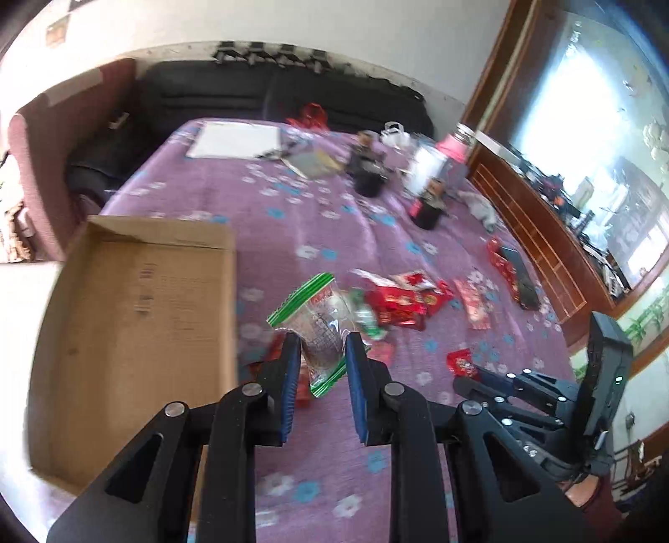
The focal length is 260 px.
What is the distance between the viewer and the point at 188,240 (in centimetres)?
28.4

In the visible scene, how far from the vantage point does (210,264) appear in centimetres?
28.7

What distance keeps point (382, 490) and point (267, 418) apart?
0.670 feet

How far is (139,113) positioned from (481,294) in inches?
68.93

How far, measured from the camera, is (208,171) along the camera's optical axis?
1.338ft

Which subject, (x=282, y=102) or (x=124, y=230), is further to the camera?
(x=282, y=102)

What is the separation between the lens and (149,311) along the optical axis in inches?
8.76

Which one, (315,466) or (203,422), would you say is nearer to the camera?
(203,422)

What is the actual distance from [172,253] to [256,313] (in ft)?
0.432

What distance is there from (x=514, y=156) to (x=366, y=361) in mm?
1572

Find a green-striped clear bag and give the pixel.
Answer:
(320, 317)

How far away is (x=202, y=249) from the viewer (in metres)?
0.296

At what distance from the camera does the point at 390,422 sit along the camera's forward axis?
0.221 ft

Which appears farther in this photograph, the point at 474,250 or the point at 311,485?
the point at 474,250

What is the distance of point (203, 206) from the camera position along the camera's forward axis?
34.6cm

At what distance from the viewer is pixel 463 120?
1.322 m

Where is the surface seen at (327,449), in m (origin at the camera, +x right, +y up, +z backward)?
(0.005, -0.159, -0.195)

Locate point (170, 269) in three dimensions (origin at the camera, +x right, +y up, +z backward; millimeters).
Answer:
(-176, 6, -262)
